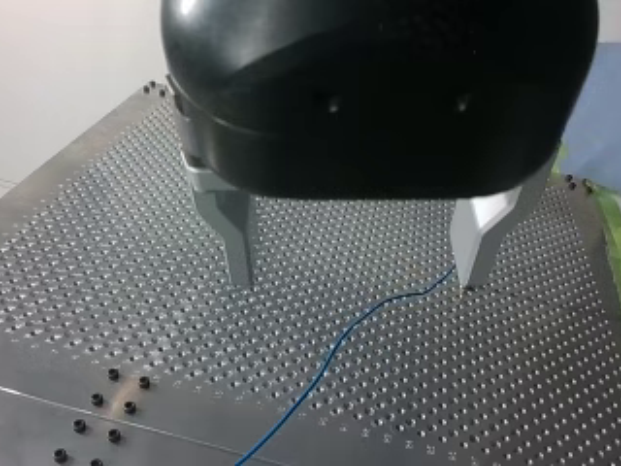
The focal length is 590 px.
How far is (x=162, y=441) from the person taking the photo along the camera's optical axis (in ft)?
1.612

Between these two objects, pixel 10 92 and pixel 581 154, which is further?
pixel 10 92

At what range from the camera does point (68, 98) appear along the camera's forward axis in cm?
172.8

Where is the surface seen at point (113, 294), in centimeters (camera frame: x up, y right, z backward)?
(-6.5, -21.1, -63.0)

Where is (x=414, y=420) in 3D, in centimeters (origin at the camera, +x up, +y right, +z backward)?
(-17.7, 9.8, -55.1)

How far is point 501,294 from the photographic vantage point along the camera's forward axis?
0.738 m

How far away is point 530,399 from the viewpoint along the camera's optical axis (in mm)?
598

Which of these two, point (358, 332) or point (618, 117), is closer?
point (358, 332)

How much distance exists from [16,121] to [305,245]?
143.5cm

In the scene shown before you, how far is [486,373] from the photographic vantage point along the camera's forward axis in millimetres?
616

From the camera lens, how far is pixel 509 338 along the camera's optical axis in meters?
0.669

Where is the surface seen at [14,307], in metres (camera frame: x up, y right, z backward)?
(-0.075, -0.296, -0.592)

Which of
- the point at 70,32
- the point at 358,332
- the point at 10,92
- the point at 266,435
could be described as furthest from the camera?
the point at 10,92

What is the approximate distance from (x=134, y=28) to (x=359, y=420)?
1.338m

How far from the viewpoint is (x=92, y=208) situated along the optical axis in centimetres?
75.1

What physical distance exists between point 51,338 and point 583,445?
519 mm

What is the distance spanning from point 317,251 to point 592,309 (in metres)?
0.354

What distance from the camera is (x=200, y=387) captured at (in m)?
0.544

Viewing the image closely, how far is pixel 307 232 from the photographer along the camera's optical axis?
78.7cm

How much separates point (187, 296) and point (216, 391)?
135mm

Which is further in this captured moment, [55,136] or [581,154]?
[55,136]

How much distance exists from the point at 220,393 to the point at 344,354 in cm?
13.8

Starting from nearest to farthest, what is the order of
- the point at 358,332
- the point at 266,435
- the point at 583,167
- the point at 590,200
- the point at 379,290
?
the point at 266,435 < the point at 358,332 < the point at 379,290 < the point at 590,200 < the point at 583,167
